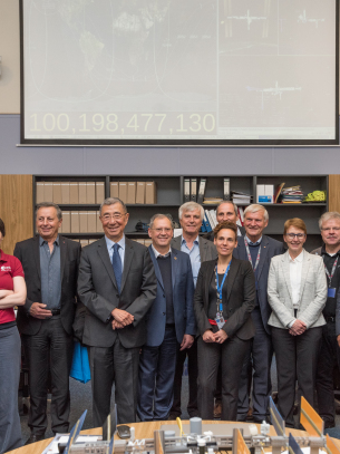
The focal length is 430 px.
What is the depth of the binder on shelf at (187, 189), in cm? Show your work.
Opposite edges: (186, 177), (187, 201)
Physical size ≈ 31.1 cm
Size in the image = sqrt((187 - 186)^2 + (201 - 177)^2) = 24 px
Depth = focal length * physical size / size in the image = 430 * 31.1 / 24 = 557.2 cm
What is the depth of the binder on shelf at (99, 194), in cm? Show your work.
Opposite edges: (99, 181), (99, 204)
Physical size ≈ 29.8 cm
Size in the image = 204 - 181 = 23 px
Depth = focal length * physical size / size in the image = 430 * 29.8 / 23 = 557.1 cm
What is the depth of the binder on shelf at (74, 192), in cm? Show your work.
Opposite edges: (73, 181), (74, 203)
Physical size ≈ 28.3 cm
Size in the image = sqrt((74 - 73)^2 + (203 - 181)^2) = 22 px
Depth = focal length * physical size / size in the image = 430 * 28.3 / 22 = 553.1 cm
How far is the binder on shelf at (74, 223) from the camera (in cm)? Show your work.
Opposite edges: (75, 210), (75, 233)
Physical size ≈ 28.2 cm
Size in the image = 233 - 210 = 23 px
Depth = focal length * physical size / size in the image = 430 * 28.2 / 23 = 527.2 cm
